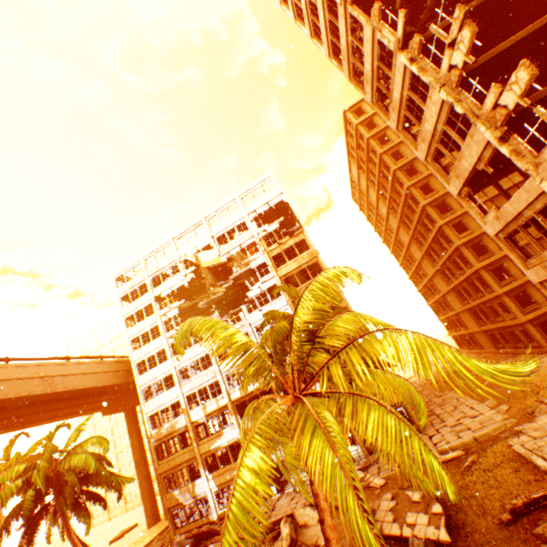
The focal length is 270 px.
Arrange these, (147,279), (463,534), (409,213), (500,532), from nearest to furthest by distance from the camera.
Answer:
(500,532), (463,534), (147,279), (409,213)

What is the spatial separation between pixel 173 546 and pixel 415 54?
35322 millimetres

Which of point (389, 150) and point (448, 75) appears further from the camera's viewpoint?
point (389, 150)

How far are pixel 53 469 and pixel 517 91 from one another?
108ft

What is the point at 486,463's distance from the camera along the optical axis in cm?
1238

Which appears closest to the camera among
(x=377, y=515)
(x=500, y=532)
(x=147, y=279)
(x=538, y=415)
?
(x=500, y=532)

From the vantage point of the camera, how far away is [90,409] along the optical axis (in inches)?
1505

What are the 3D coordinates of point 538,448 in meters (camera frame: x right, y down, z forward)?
(11.23, 7.39, 11.57)

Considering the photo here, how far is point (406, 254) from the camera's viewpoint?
1880 inches

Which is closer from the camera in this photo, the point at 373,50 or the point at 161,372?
the point at 373,50

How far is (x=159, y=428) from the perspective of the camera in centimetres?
2919

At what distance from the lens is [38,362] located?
2578 cm

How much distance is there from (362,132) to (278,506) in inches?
1666

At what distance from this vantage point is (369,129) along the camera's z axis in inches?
1551

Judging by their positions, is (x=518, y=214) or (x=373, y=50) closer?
(x=518, y=214)

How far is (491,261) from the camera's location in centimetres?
2820

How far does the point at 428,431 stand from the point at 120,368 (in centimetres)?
3334

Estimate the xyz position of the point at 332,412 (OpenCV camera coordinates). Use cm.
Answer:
(104, 244, 480)

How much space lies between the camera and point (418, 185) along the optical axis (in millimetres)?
32875

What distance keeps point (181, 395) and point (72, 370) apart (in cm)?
1141

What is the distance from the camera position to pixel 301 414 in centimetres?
441

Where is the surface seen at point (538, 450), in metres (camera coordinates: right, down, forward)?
(11.12, 7.45, 11.49)

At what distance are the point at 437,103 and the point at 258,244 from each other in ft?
68.2
